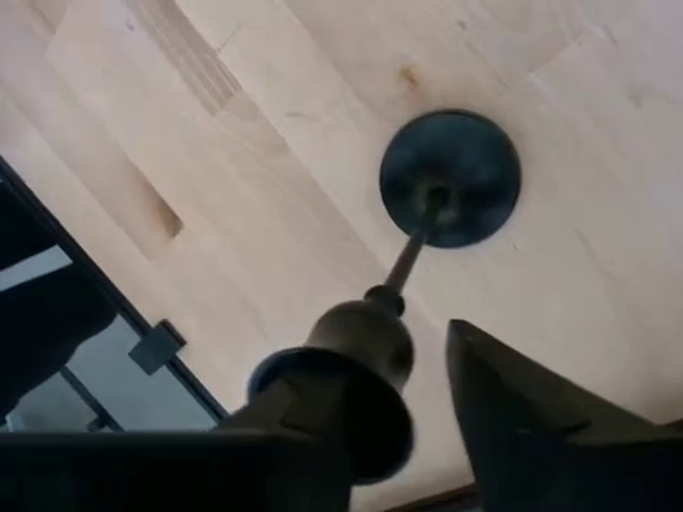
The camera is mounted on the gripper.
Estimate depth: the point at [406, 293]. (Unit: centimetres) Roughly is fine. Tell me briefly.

The point at [406, 293] sits about 26 cm away.

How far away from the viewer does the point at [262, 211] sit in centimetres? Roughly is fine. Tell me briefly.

Roughly 28 cm.

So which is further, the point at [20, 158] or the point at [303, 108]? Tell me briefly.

The point at [20, 158] is the farther one.

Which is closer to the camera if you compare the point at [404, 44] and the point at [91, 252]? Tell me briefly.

The point at [404, 44] is in front.

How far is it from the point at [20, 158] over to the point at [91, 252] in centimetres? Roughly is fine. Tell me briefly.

approx 8 cm

